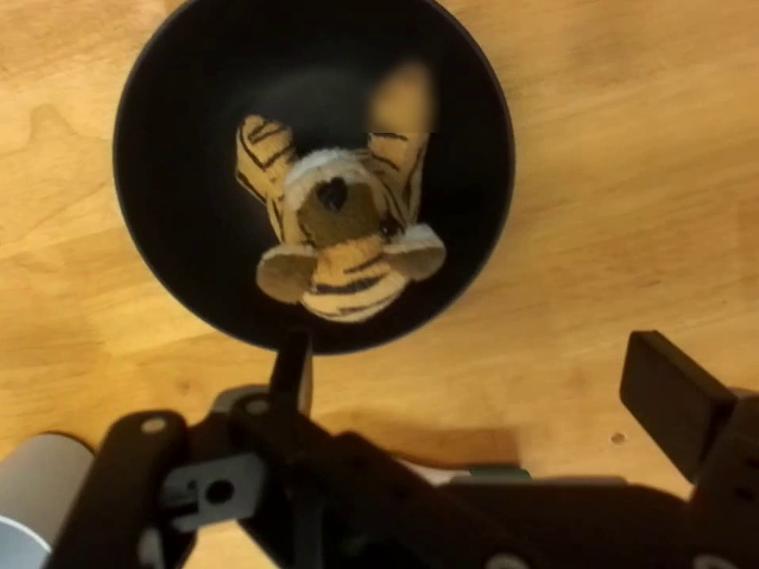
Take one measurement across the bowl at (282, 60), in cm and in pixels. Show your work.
True span ≈ 17.1 cm
Edge pixels: (115, 177), (514, 177)
Span in the image = 514 - 115 = 399 px
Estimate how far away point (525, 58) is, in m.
0.290
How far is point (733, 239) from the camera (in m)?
0.328
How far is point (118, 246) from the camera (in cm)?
32.9
